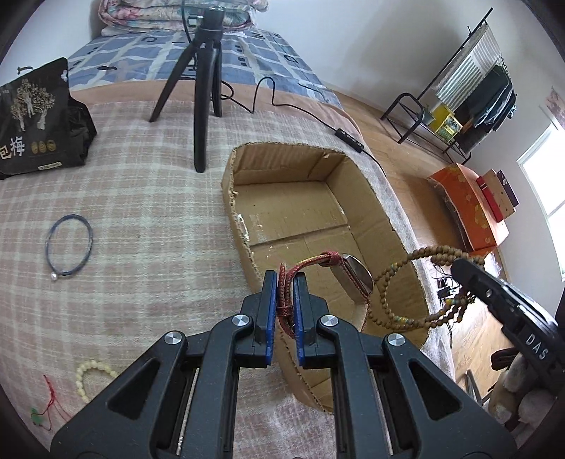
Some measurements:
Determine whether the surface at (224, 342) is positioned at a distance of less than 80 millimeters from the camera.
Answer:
yes
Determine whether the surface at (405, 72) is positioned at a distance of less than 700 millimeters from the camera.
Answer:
no
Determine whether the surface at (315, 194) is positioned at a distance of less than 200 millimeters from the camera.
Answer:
no
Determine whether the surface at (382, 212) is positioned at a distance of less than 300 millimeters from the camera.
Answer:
yes
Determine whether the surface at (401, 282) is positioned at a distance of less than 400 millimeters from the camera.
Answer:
yes
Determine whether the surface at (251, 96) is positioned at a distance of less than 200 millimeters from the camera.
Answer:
no
